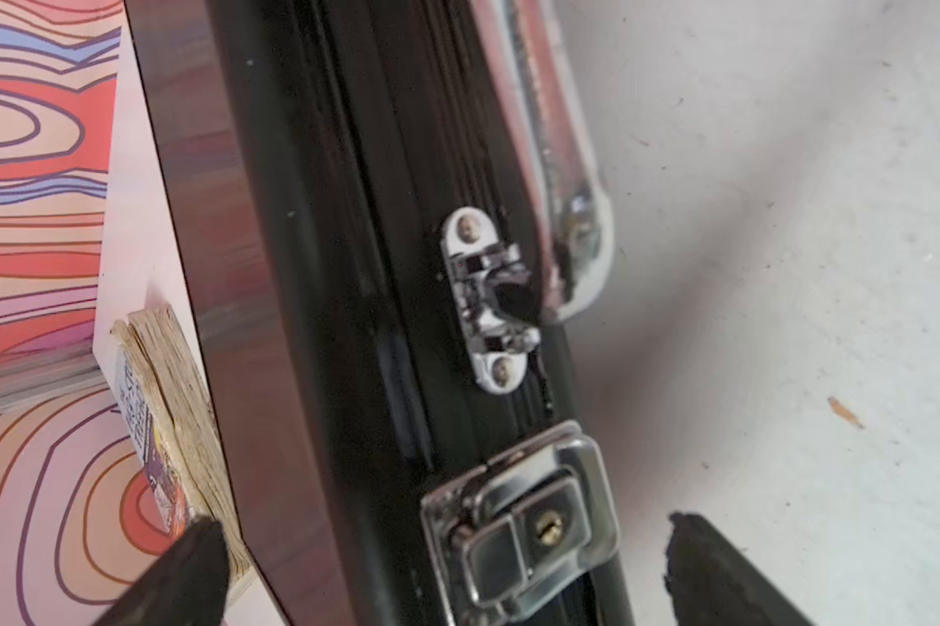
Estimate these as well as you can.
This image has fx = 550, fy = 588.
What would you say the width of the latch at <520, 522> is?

1.4 in.

